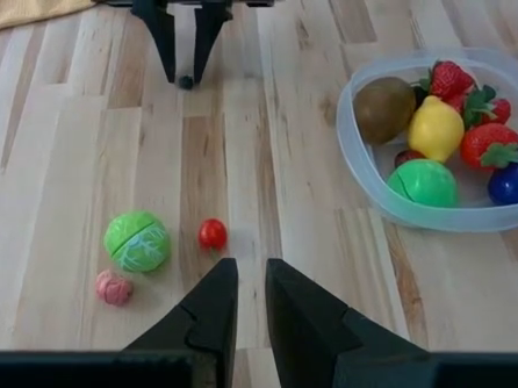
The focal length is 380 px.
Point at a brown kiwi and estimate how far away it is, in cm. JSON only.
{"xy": [383, 103], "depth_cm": 31.4}
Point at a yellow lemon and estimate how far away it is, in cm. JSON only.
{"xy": [436, 123], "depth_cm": 30.5}
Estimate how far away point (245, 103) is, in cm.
38.1
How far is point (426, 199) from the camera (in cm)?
27.8
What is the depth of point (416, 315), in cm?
27.7
